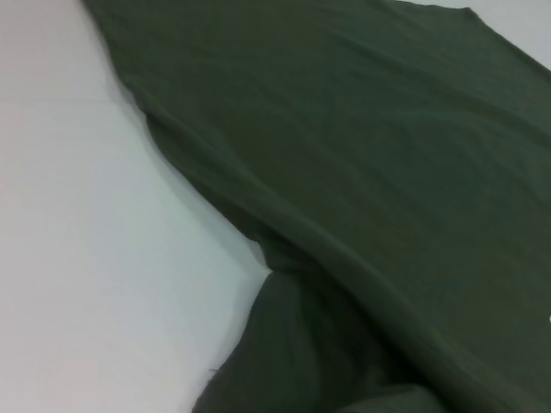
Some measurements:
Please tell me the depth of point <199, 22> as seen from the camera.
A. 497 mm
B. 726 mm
A. 497 mm
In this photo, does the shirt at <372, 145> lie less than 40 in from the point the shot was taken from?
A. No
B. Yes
B. Yes
